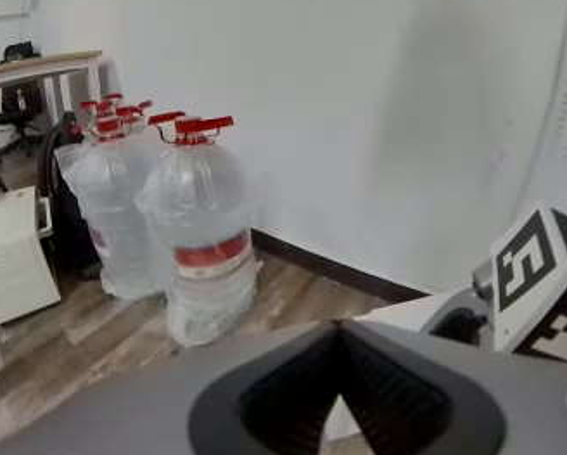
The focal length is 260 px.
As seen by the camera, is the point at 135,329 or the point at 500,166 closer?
the point at 500,166

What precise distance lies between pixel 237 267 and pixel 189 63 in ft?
2.268

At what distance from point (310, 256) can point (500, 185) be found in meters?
0.576

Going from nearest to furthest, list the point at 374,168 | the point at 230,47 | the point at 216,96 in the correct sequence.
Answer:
the point at 374,168 → the point at 230,47 → the point at 216,96

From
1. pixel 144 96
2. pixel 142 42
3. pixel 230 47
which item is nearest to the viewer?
pixel 230 47

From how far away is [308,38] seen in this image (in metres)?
0.523

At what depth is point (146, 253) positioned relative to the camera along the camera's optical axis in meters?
0.710

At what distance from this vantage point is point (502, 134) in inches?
15.20

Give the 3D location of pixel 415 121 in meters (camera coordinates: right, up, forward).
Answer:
(0.280, 0.225, 0.480)

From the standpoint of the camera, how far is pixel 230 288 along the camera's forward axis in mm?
681

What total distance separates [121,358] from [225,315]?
289 mm

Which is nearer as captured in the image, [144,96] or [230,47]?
[230,47]

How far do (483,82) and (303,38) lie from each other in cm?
42.2

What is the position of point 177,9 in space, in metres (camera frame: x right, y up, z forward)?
(-0.398, 0.729, 0.702)

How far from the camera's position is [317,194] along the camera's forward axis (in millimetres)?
718

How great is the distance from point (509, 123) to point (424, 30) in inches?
10.16

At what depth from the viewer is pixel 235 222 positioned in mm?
622

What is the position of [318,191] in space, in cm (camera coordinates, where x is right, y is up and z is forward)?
(9.7, 10.0, 70.9)

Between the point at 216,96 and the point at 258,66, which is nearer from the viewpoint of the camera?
the point at 258,66

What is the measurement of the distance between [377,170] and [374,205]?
0.094 m

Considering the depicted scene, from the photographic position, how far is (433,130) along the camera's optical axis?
1.533 ft

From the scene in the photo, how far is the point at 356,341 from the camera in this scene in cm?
9.5

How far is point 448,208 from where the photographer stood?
523 mm
